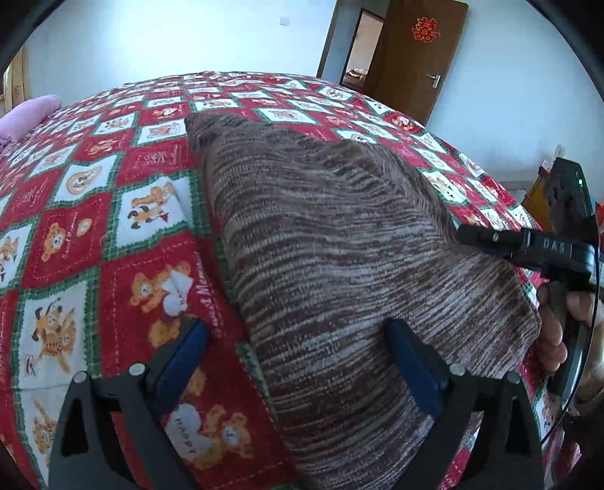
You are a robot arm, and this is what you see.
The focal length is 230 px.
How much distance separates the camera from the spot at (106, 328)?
Roughly 0.088m from the viewpoint.
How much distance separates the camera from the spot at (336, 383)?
Roughly 0.080m from the viewpoint.
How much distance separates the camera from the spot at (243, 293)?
Roughly 0.097m from the viewpoint.
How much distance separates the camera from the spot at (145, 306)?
Roughly 0.103m from the viewpoint.
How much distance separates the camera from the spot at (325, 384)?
Roughly 0.080m from the viewpoint.
